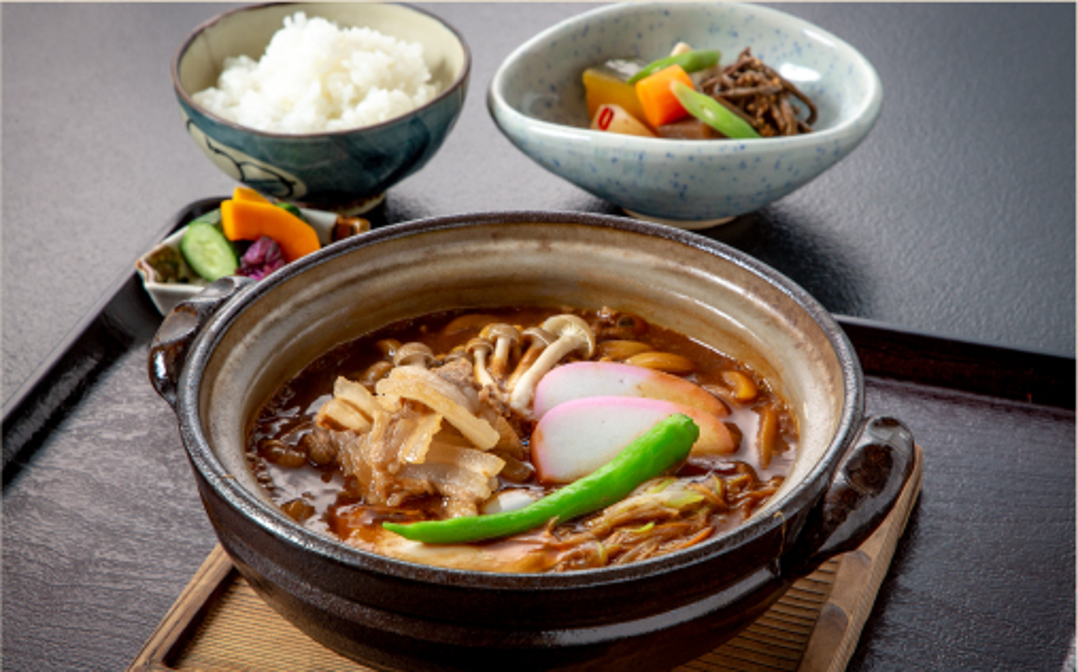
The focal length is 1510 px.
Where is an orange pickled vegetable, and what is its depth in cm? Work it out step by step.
Pixel: (268, 226)
Opposite edges: (222, 209), (319, 245)
Apparent size = √((319 − 222)² + (245 − 209)²) = 103 px
Physical size ≈ 4.3 cm
Distance = focal length × physical size ÷ apparent size = 1510 × 4.3 ÷ 103 = 63.0 cm
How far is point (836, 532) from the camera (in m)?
0.40
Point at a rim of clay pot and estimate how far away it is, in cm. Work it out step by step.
Pixel: (470, 575)
Opposite edges: (183, 428), (860, 415)
Apparent size = √((860 − 183)² + (428 − 415)²) = 677 px
Physical size ≈ 17.7 cm
Distance = focal length × physical size ÷ apparent size = 1510 × 17.7 ÷ 677 = 39.5 cm
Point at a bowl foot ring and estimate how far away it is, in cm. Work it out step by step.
Pixel: (681, 222)
Opposite edges: (626, 213), (732, 220)
Apparent size = √((732 − 626)² + (220 − 213)²) = 106 px
Physical size ≈ 4.6 cm
Distance = focal length × physical size ÷ apparent size = 1510 × 4.6 ÷ 106 = 65.5 cm
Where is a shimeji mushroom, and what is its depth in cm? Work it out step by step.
Pixel: (551, 356)
Opposite edges: (511, 407), (581, 320)
Apparent size = √((581 − 511)² + (407 − 320)²) = 112 px
Physical size ≈ 3.6 cm
Distance = focal length × physical size ÷ apparent size = 1510 × 3.6 ÷ 112 = 48.5 cm
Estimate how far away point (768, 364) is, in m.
0.46
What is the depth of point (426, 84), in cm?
71.4
